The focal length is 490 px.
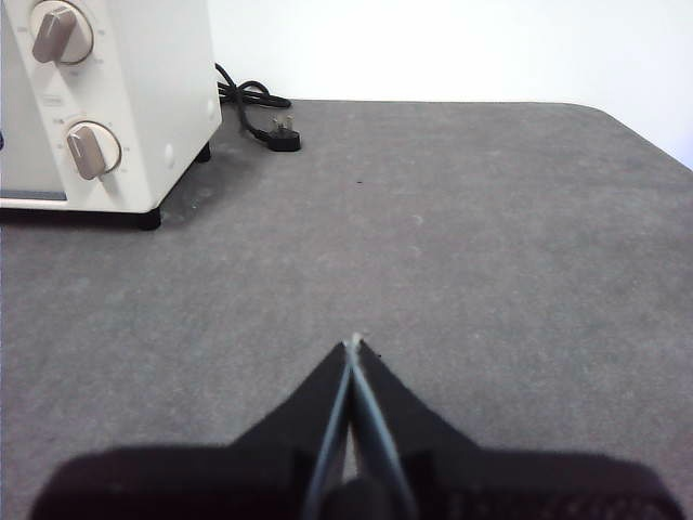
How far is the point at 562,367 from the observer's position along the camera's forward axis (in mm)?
288

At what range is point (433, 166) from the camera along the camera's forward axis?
0.532 meters

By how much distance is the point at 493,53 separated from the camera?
0.702 m

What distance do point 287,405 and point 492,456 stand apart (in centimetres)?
4.6

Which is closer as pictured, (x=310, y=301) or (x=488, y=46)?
(x=310, y=301)

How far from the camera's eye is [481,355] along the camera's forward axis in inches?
11.56

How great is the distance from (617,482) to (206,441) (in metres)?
0.221

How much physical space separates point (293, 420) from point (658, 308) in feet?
1.095

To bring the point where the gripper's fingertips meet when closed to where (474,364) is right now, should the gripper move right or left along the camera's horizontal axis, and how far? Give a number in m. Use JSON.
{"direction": "right", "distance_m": 0.071}

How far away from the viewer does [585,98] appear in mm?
738

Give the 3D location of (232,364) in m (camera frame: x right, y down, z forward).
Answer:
(-0.071, 0.061, 0.281)

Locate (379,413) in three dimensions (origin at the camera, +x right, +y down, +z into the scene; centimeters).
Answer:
(0.4, 2.9, 9.0)

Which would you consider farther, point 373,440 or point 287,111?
point 287,111

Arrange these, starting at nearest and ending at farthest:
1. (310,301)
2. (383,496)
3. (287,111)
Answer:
(383,496) → (310,301) → (287,111)

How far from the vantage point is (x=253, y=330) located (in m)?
0.305

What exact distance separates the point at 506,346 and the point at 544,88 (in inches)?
22.04

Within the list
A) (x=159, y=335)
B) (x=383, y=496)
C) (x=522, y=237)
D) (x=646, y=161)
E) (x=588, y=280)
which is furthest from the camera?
(x=646, y=161)

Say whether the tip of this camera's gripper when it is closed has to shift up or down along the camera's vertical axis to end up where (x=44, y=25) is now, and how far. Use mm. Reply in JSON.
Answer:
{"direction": "up", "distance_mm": 161}

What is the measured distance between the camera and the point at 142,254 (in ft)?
1.214

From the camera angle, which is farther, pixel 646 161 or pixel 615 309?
pixel 646 161

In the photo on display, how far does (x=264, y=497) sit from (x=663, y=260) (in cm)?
42.1

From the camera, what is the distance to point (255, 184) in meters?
0.478

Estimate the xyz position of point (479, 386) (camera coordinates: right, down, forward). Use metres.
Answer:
(0.069, 0.072, 0.274)

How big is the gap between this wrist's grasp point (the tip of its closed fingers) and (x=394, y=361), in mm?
159

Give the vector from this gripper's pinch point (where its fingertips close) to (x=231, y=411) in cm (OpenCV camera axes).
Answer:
(-6.4, 5.3, 12.1)

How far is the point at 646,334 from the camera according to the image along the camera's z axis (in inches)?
12.43

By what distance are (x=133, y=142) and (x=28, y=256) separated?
12.1cm
